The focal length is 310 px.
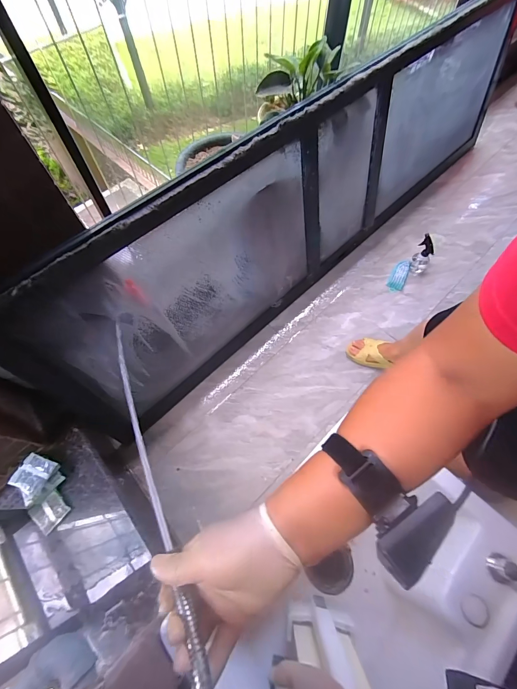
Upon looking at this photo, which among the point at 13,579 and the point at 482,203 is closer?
the point at 13,579

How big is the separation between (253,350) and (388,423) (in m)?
0.91

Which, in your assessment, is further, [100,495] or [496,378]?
[100,495]

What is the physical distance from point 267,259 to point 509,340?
2.733 ft

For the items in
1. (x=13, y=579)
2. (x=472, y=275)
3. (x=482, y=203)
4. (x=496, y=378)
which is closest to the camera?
(x=496, y=378)

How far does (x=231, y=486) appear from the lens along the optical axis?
97.6 centimetres

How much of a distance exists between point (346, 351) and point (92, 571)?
0.95 metres

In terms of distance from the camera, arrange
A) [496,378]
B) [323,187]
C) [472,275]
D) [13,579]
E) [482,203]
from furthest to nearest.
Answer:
[482,203] → [472,275] → [323,187] → [13,579] → [496,378]

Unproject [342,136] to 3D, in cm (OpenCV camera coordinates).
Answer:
(26.1, -65.4, 93.2)

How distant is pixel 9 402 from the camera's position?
69.9 cm

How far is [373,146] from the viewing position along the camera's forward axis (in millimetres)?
1049

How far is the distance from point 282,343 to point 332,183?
0.59 metres

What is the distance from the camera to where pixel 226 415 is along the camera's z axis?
1.06m

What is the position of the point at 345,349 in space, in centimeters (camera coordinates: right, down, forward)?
(31.8, 1.0, 116.7)

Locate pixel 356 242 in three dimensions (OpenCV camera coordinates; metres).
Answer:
(0.422, -0.447, 1.328)

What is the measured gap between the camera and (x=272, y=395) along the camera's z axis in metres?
1.10

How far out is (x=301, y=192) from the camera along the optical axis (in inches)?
36.52

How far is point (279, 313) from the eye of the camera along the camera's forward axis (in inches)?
47.80

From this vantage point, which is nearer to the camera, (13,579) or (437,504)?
(437,504)

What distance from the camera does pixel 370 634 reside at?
25.49 inches

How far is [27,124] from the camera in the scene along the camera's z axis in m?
0.74

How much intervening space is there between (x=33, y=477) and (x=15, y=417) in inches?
5.71

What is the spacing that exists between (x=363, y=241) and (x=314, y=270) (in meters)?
0.30
